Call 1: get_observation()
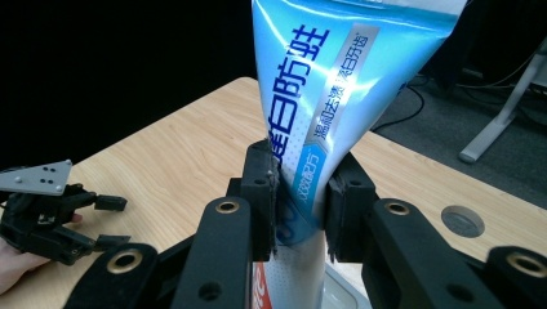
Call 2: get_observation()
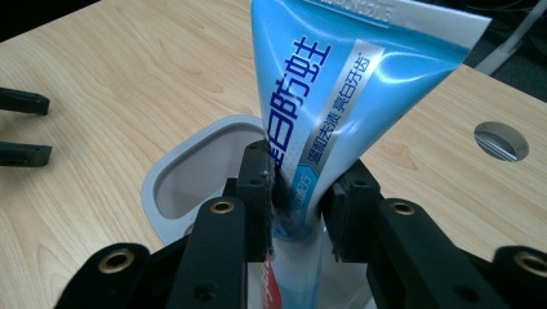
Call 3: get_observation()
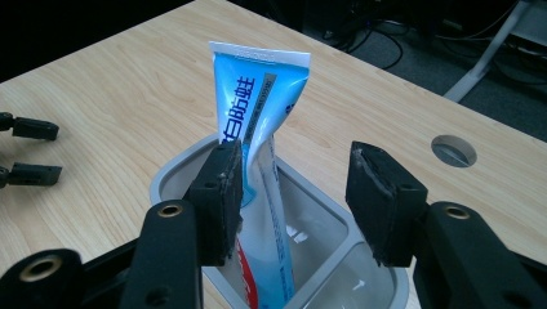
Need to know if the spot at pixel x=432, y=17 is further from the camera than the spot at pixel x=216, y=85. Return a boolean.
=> true
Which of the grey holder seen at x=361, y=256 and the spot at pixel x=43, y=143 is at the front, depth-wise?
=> grey holder seen at x=361, y=256
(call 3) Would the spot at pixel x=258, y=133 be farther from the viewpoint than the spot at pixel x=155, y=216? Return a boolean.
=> true
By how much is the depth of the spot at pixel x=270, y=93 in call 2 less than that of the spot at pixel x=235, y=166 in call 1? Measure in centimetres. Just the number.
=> 38.7
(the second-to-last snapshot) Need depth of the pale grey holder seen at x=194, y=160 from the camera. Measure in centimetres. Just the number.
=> 15.0
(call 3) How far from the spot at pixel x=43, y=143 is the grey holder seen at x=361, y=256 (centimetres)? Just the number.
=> 38.6
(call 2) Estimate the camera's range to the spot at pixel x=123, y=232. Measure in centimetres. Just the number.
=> 23.7
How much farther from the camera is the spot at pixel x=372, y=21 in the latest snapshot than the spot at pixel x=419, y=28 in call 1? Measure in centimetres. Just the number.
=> 162.2
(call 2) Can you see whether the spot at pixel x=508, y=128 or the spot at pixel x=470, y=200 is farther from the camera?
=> spot at pixel x=508, y=128
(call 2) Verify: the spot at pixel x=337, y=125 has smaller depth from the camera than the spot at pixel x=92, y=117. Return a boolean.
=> true
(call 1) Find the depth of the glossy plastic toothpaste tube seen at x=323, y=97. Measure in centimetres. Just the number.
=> 7.9
